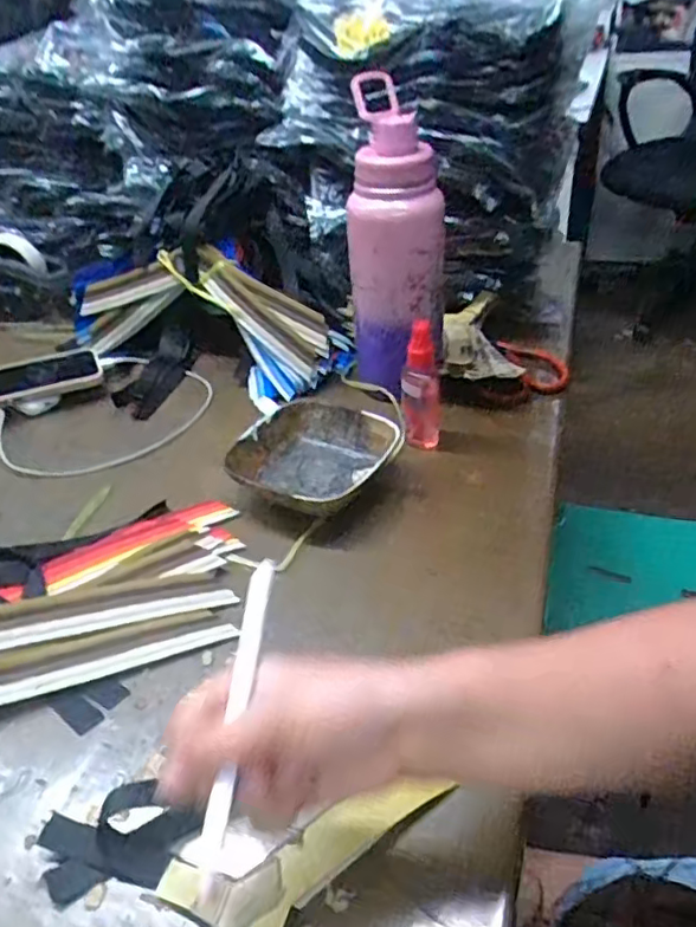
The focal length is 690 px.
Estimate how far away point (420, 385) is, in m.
0.603
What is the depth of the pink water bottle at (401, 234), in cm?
66.0
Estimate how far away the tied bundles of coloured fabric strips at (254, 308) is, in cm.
78.9
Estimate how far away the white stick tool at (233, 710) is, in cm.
29.8
